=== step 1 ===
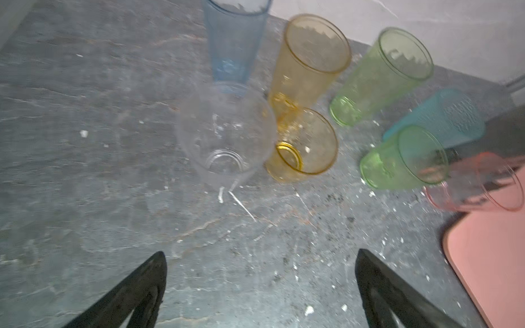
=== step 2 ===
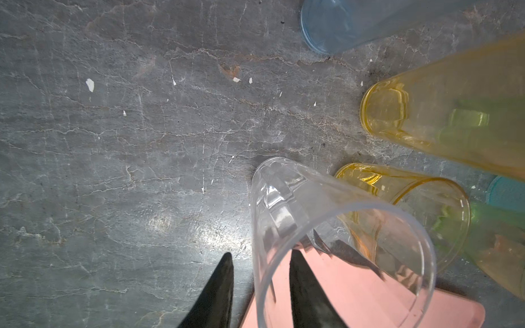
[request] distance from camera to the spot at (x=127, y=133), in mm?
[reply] 181 mm
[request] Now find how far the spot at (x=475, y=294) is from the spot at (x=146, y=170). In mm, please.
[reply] 514 mm
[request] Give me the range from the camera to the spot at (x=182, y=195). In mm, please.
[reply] 203 mm
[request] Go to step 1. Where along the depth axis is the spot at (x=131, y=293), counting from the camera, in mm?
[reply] 75 mm
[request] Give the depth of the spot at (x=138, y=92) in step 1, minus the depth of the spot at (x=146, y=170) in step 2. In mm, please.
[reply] 104 mm
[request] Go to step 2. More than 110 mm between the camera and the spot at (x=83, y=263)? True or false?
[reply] True
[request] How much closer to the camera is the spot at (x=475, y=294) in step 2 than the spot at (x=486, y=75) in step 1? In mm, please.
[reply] 221 mm
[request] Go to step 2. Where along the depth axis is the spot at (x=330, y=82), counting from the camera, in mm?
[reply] 202 mm
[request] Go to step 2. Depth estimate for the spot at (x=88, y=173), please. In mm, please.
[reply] 184 mm
